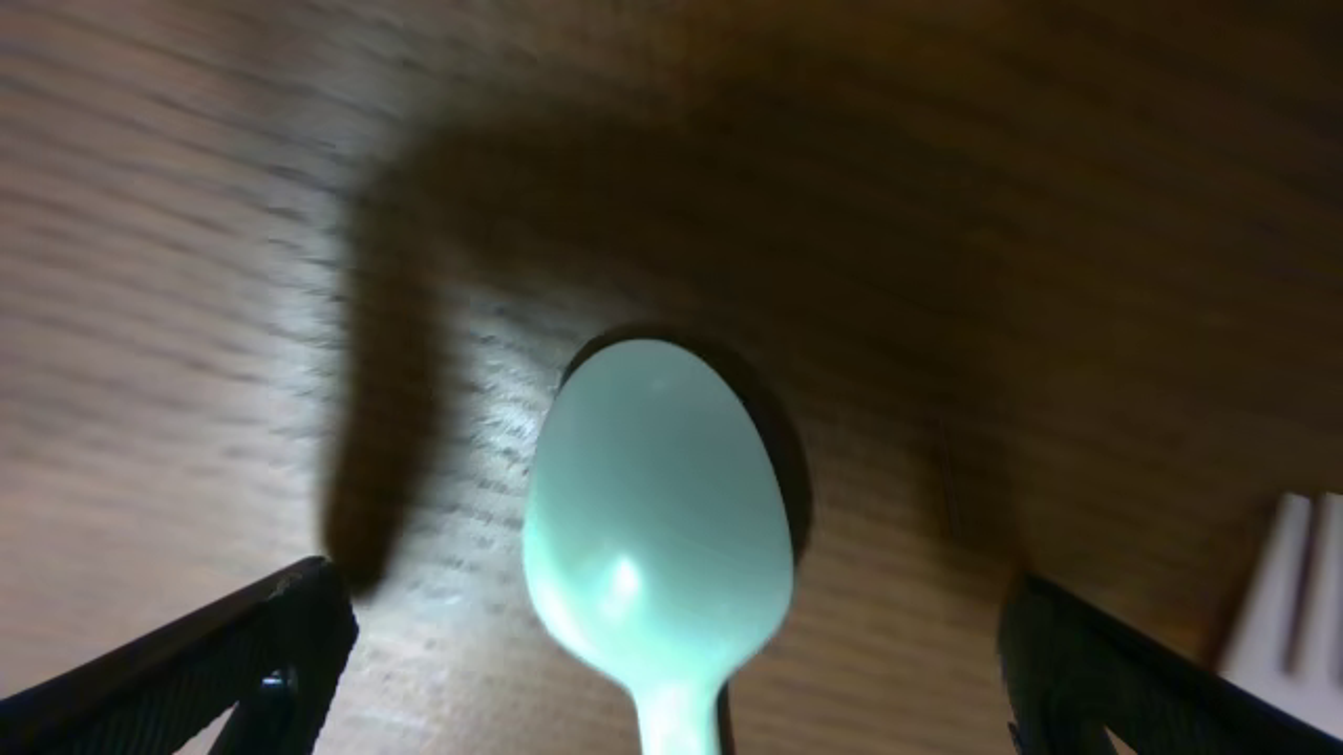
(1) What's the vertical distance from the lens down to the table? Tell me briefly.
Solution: The camera is at 7.2 centimeters.
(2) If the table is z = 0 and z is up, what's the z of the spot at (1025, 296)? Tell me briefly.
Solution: Its height is 0.0 centimeters.
